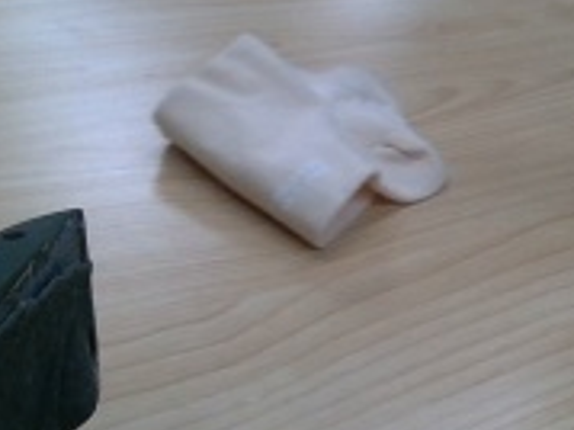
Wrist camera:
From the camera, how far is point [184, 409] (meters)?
0.184 m
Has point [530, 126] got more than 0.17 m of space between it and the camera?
yes
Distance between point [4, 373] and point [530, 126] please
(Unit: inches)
11.6 in
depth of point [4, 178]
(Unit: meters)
0.246 m
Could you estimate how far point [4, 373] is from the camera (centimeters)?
7.2 cm
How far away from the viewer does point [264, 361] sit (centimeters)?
20.0 cm
